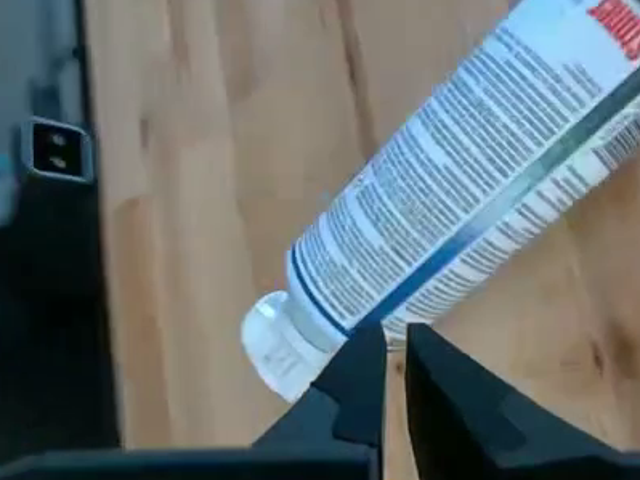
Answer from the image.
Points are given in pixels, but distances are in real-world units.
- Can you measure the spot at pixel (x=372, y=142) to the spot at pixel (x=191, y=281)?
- 15.3 centimetres
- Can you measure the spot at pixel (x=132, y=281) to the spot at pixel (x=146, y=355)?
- 5.4 centimetres
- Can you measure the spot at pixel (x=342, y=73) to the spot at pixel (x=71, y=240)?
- 26.7 centimetres
